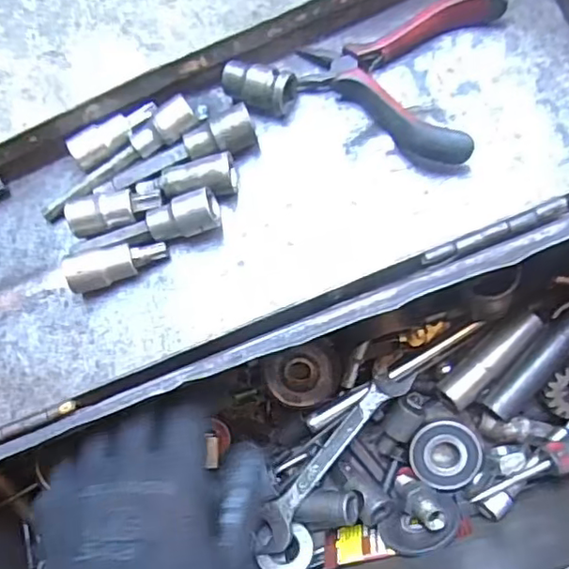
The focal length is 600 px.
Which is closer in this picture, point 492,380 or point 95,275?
point 95,275

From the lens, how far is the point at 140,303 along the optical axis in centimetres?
32.7

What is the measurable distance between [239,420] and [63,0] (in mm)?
321

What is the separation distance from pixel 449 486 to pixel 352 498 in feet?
0.209

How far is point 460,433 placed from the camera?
377 millimetres

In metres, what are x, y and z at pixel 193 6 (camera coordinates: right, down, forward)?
(-0.064, -0.189, 0.450)

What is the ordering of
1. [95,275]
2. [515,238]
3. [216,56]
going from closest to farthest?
[515,238], [95,275], [216,56]

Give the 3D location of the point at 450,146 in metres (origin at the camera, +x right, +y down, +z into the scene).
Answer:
(0.083, -0.066, 0.314)

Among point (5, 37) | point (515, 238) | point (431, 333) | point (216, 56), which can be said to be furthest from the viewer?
point (5, 37)

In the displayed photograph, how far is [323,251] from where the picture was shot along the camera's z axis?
12.57 inches

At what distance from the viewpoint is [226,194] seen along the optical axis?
0.342m

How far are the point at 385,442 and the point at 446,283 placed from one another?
0.513 feet

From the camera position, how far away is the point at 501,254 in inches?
10.81

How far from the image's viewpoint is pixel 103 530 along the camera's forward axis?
0.255 metres

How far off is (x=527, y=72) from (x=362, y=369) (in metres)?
0.189

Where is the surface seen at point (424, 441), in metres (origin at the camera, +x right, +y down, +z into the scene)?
(0.091, 0.103, 0.378)

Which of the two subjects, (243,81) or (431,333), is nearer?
(243,81)

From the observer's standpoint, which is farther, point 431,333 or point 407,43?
point 431,333

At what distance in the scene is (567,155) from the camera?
0.314m

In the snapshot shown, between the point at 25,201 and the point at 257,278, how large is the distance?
0.506 feet

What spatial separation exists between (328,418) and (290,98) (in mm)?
193

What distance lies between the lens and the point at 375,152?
33.6 cm

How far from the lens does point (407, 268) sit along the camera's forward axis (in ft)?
0.924
